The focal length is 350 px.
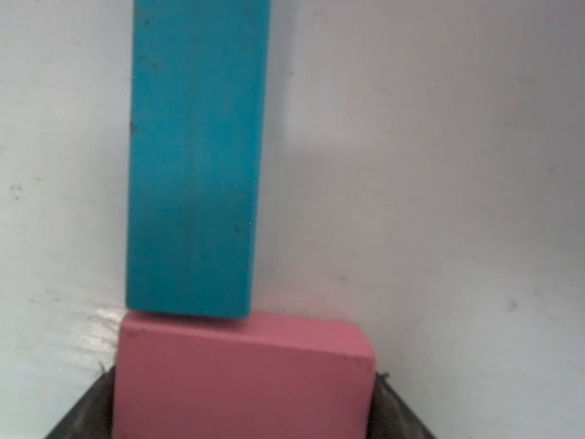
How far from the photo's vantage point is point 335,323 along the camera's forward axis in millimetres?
97

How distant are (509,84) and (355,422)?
0.084 metres

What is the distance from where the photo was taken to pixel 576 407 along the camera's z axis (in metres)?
0.117

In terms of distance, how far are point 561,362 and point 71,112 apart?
0.144 metres

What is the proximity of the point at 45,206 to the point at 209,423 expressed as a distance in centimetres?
6.3

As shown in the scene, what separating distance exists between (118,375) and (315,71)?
0.081 meters

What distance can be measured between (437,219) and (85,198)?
91 mm

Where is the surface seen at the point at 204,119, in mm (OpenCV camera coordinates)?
(-19, -20, 72)

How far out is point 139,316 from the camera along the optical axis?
7.8 centimetres

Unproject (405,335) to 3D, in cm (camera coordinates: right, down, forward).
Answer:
(2.9, 2.9, 10.3)

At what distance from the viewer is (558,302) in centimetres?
10.9

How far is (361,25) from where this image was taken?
0.086 m

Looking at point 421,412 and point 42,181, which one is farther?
point 421,412

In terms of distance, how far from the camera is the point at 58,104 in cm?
7.5

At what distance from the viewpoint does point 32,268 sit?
8.2cm

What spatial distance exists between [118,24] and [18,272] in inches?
2.57

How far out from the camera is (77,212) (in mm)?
82

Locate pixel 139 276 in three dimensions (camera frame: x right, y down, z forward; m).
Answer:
(-0.035, 0.012, 0.075)

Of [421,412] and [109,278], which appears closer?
[109,278]

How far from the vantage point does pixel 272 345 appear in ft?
0.264

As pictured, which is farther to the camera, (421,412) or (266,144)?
(421,412)
